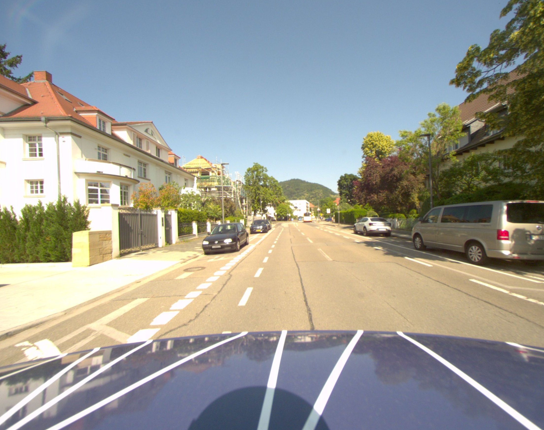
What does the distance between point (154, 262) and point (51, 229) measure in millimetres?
3841

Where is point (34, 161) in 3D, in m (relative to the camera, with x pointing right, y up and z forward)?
(-15.68, 3.53, 15.88)

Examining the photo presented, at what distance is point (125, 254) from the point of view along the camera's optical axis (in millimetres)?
11104

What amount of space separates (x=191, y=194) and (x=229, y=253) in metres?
18.0

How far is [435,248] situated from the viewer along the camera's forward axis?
27.2 feet

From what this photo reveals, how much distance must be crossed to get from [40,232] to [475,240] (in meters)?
15.2

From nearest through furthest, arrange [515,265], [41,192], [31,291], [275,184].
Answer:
1. [515,265]
2. [31,291]
3. [41,192]
4. [275,184]

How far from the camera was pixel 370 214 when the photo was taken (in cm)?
3469

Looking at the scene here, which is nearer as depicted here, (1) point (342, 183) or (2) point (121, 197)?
(2) point (121, 197)

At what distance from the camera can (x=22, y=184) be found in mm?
15973

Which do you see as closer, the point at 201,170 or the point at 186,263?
the point at 186,263

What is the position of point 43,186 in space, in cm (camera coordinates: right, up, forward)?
(-1532, 190, 1613)

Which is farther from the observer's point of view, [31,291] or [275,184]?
[275,184]

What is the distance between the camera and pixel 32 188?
53.8 feet

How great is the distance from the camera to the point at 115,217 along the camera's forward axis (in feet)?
32.5

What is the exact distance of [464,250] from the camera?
6.79m

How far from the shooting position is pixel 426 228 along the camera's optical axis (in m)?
8.78

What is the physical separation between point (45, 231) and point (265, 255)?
8.47 m

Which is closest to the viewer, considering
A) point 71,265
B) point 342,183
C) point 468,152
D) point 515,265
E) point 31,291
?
point 515,265

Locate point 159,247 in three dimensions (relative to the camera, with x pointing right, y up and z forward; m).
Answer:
(-6.37, -1.87, 13.18)

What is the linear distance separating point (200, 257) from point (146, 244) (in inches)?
127

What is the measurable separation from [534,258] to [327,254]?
6249 millimetres

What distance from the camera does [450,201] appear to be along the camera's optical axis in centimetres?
1426
